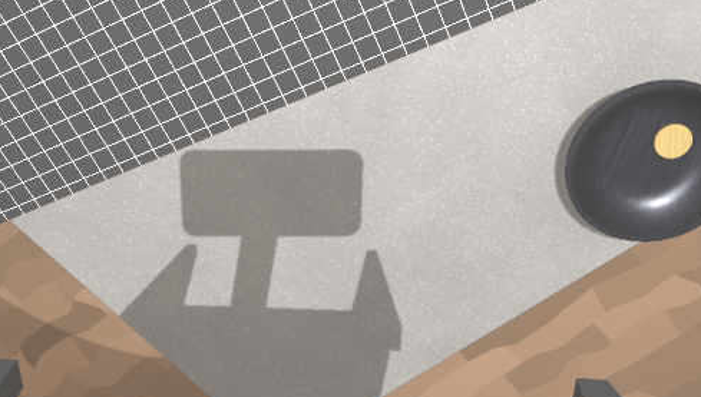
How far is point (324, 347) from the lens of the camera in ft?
1.637

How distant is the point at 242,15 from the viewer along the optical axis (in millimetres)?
401

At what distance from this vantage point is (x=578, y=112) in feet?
1.365

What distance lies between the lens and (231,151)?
43.8cm

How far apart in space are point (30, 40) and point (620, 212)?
0.338 metres

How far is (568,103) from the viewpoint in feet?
1.359

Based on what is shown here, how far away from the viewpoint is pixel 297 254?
46.8cm

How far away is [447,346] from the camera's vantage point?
493 millimetres

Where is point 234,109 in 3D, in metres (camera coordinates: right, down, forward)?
(-0.064, -0.049, 0.426)

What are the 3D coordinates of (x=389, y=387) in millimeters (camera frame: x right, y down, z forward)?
(26, 126, 511)

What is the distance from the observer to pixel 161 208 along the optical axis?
45.8 centimetres
